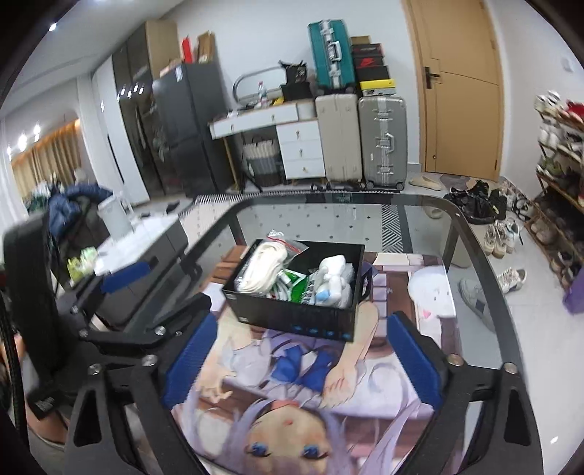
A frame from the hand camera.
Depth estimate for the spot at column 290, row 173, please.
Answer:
182.0 cm
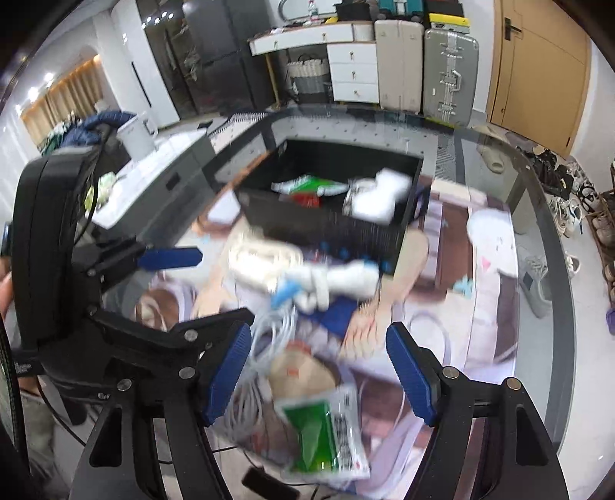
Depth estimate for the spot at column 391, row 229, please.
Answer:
17.5 cm
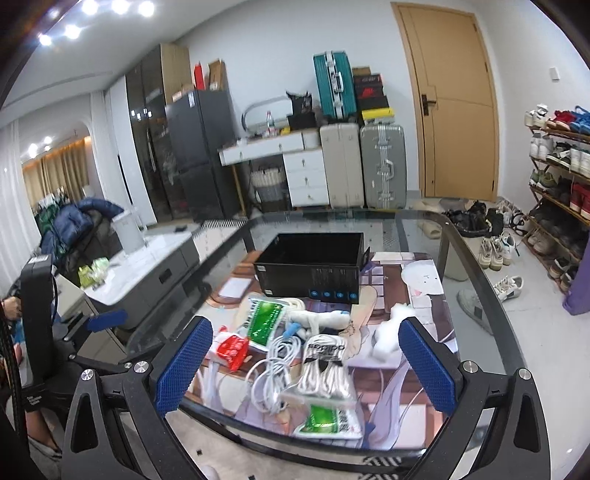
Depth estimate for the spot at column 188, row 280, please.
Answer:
51.3 cm
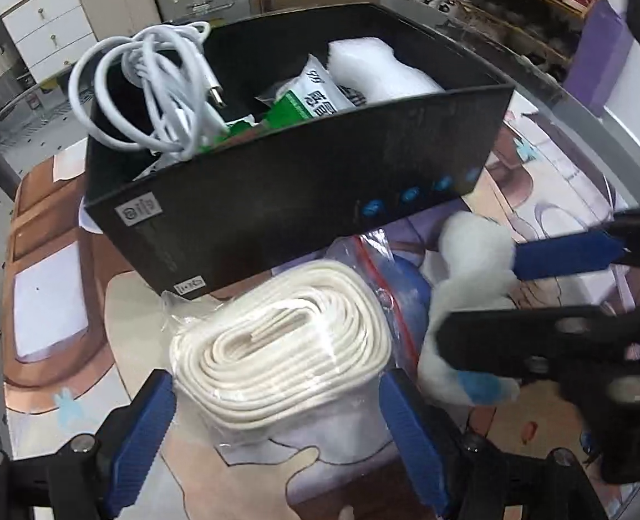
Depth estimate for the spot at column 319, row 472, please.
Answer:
11.1 cm
